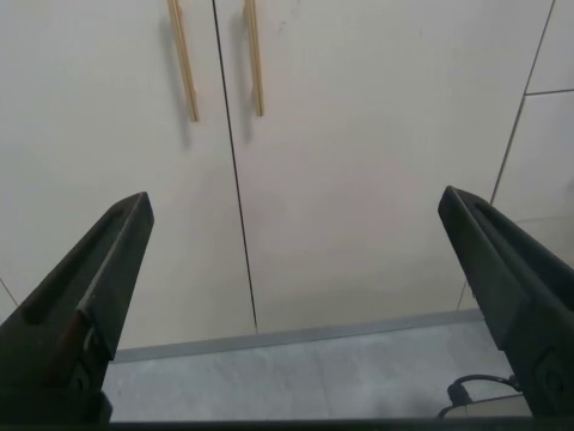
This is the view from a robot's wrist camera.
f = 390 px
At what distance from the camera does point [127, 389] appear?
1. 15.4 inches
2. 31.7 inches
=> 2.
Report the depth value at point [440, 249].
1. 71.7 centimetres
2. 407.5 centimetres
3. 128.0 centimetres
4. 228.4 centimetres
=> 1.
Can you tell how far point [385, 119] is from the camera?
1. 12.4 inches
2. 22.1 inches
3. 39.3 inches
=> 2.
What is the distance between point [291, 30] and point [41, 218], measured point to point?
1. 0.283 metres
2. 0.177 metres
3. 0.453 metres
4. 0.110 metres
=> 3.
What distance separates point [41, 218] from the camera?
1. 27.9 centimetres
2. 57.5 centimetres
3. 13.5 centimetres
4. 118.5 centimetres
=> 2.
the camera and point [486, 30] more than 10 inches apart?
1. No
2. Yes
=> 2.
